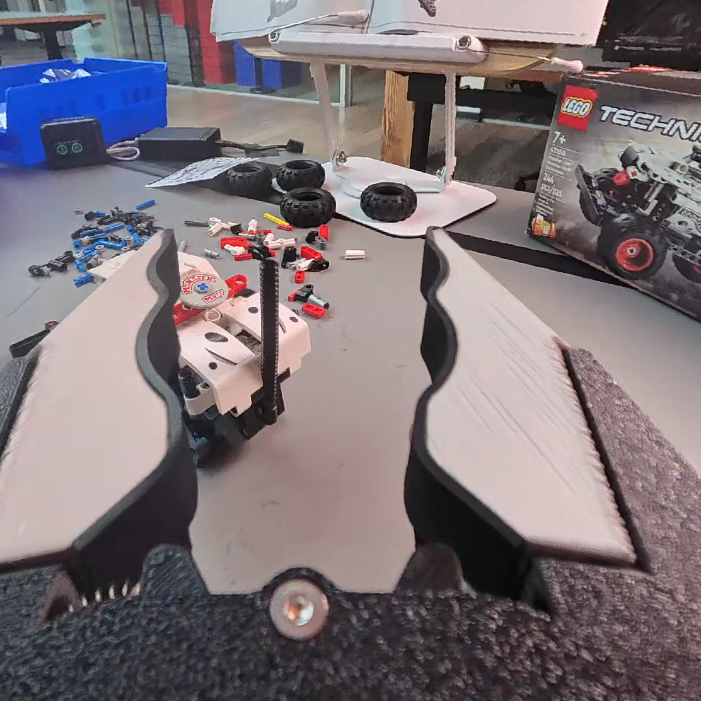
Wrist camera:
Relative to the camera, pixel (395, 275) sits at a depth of 41.8 cm.
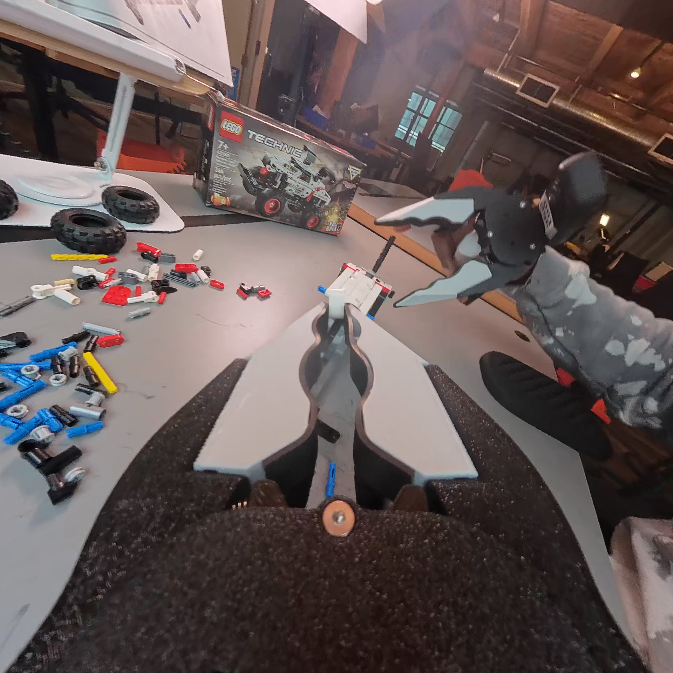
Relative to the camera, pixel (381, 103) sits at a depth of 421.4 cm.
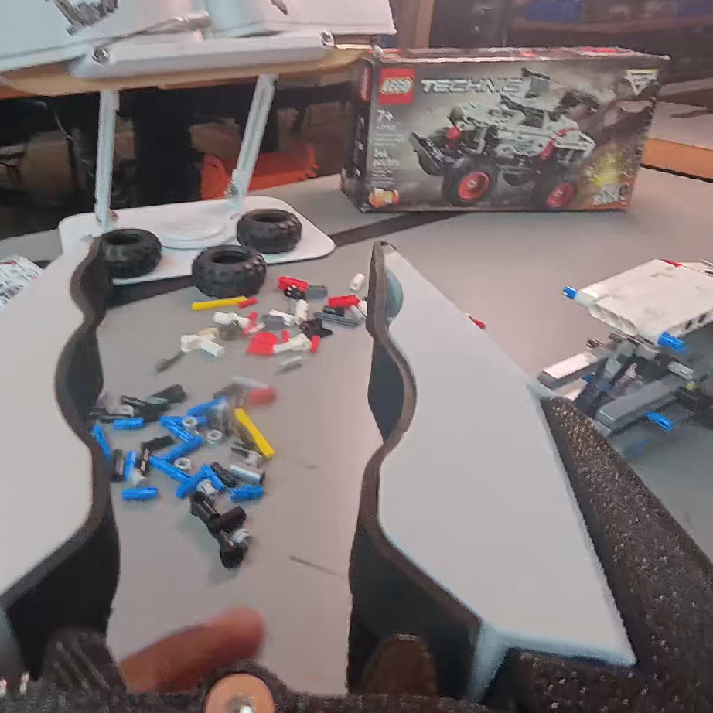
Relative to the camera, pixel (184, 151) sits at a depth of 213.5 cm.
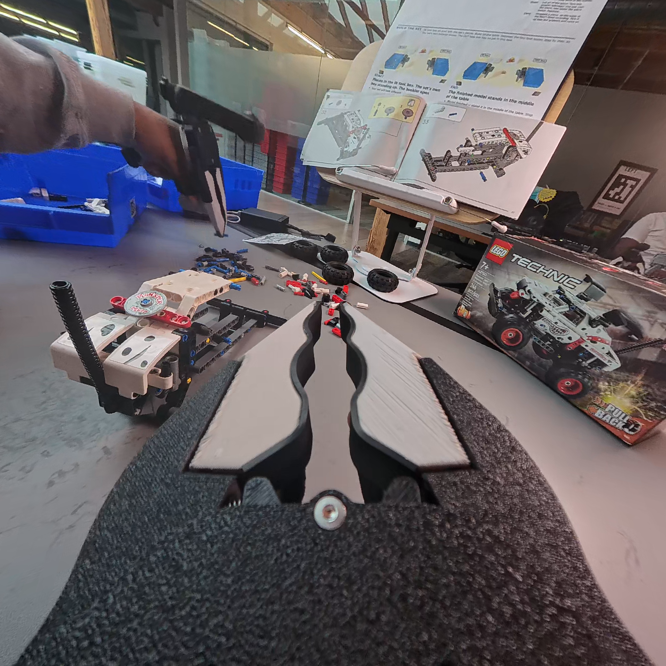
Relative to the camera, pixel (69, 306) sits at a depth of 12.6 cm.
